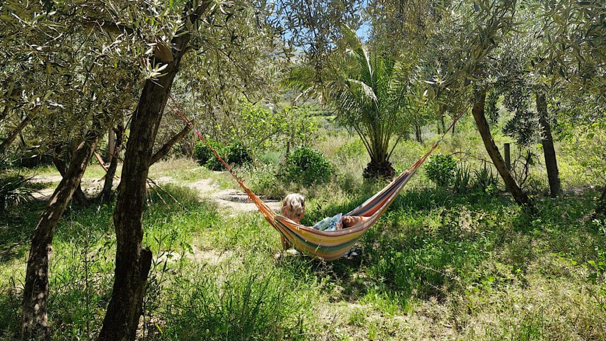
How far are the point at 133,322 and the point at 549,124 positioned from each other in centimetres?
629

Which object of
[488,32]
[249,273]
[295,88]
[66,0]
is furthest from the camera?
[295,88]

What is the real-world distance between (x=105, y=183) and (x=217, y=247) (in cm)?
295

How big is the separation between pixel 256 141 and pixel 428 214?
548 centimetres

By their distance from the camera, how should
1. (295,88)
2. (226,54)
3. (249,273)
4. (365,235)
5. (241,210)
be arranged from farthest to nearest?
(295,88) → (241,210) → (365,235) → (249,273) → (226,54)

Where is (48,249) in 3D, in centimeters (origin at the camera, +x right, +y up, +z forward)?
(-164, -51, 237)

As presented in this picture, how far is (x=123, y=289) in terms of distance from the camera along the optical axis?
194 cm

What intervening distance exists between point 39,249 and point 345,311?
2.15m

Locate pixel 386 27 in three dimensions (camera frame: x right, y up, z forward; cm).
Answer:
(60, 102, 261)

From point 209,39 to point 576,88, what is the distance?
2156 millimetres

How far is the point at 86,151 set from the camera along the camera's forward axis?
250 cm

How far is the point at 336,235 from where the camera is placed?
3.37m

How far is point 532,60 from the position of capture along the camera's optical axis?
2.04 metres

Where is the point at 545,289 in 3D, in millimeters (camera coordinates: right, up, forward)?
(1910, -934, 2879)

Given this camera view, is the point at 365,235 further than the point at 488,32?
Yes

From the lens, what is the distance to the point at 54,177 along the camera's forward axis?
31.0ft

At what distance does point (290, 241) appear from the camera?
11.3 ft

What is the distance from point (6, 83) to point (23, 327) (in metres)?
1.41

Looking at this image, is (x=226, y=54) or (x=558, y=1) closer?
(x=558, y=1)

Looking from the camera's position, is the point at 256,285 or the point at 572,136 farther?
the point at 572,136

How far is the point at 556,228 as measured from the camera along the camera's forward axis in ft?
14.0

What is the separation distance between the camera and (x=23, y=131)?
8.03 ft

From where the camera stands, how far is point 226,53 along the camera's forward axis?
2428mm
